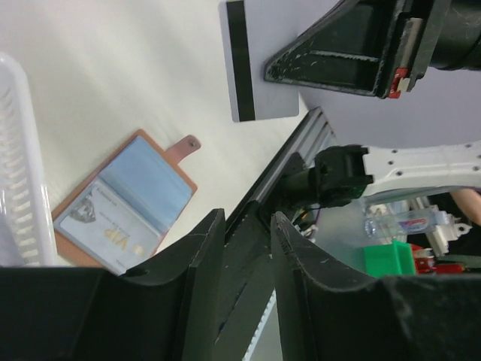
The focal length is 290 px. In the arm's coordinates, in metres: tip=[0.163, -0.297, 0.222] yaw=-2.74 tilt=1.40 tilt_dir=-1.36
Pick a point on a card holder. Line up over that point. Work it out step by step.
Card holder: at (113, 223)
Spot straight below the gripper: (95, 263)
Offset right in the picture ≈ 0.007 m
Offset up in the picture ≈ 0.039 m
Picture right, in the arm's axes = (cos(yaw), sin(yaw)) = (cos(-2.74), sin(-2.74)) = (-0.920, -0.391)
Picture up, in the arm's axes = (-sin(yaw), cos(yaw)) = (0.391, -0.920)
Move = offset right × picture right + offset up × picture up = 0.007 × (-0.920, -0.391) + 0.039 × (0.391, -0.920) = (0.009, -0.039) m
Target = tip + move = (0.163, -0.297) + (0.009, -0.039) = (0.172, -0.336) m
Length of the move = √(0.009² + (-0.039)²) = 0.040 m
Lined up before the move (within 0.02 m)? 0.040 ≥ 0.02, so no
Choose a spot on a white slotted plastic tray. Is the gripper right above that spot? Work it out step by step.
White slotted plastic tray: at (22, 182)
Spot straight below the gripper: (95, 263)
Offset right in the picture ≈ -0.073 m
Offset up in the picture ≈ 0.058 m
Picture right, in the arm's axes = (cos(yaw), sin(yaw)) = (cos(-2.74), sin(-2.74)) = (-0.920, -0.391)
Picture up, in the arm's axes = (-sin(yaw), cos(yaw)) = (0.391, -0.920)
Move = offset right × picture right + offset up × picture up = -0.073 × (-0.920, -0.391) + 0.058 × (0.391, -0.920) = (0.090, -0.025) m
Target = tip + move = (0.163, -0.297) + (0.090, -0.025) = (0.253, -0.322) m
Length of the move = √(0.090² + (-0.025)²) = 0.093 m
Lined up (within 0.02 m)? 0.093 ≥ 0.02, so no
